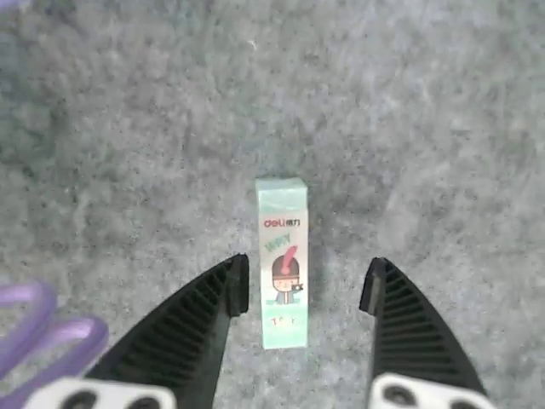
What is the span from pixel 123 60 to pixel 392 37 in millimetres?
88

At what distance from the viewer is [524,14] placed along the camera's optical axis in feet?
0.40

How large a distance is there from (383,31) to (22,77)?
0.12 metres

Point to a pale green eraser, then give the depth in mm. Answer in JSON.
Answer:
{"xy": [282, 262], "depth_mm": 125}

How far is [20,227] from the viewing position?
0.14 m

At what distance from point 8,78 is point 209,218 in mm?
81

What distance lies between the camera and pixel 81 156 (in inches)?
5.29

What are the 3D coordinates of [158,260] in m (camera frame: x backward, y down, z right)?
(-0.145, 0.021, -0.046)

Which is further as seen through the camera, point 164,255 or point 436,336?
point 164,255

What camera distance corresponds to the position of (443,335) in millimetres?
94

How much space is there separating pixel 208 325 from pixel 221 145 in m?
0.06

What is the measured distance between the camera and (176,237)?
0.14 m

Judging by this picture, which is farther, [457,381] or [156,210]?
[156,210]

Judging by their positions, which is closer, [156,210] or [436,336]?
[436,336]

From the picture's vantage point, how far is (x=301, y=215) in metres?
0.12

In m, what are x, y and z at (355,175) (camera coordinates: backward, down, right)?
(-0.135, -0.010, 0.026)

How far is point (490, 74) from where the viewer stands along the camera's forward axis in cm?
12.8

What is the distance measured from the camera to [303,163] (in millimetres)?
134
